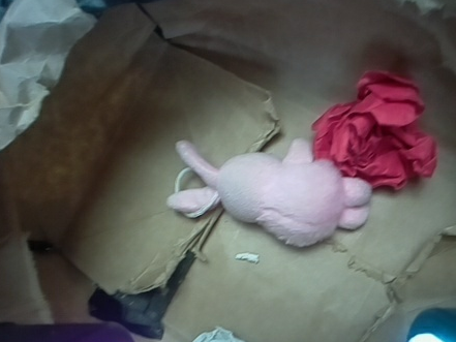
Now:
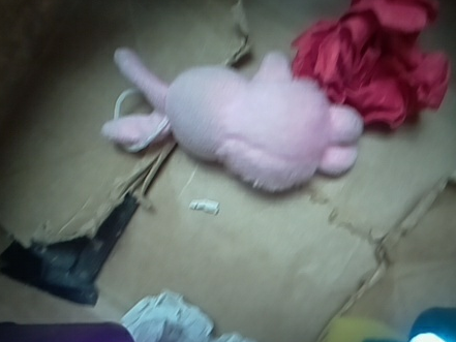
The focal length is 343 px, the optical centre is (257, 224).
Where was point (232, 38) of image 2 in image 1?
[264, 122]
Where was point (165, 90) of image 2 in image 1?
[217, 174]
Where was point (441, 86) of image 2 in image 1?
[431, 161]
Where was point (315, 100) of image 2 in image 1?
[332, 178]
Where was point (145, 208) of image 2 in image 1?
[201, 260]
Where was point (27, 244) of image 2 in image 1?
[111, 292]
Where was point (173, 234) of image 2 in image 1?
[222, 280]
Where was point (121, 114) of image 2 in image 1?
[180, 188]
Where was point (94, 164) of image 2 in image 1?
[159, 226]
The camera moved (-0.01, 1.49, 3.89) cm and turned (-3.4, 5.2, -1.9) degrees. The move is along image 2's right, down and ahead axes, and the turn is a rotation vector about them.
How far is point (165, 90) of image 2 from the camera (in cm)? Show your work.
In image 1: (217, 174)
Lens distortion: small
Corrected for the turn = (217, 174) rotated by (3.4, -5.2, 1.9) degrees = (186, 150)
Shift in y = 150 - 90 = 60 px
Pixels from centre = 150 - 224 = -74 px
Depth = (focal length · move down - pixels from centre · move ahead) / shift = (343 · 1.49 - (-74) · 3.89) / 60 = (511.07 - (-287.86)) / 60 = 798.93 / 60 = 13.3 cm
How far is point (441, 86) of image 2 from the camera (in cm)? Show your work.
In image 1: (431, 161)
Lens distortion: too large to triangulate
Depth by eye ≈ 12.3 cm
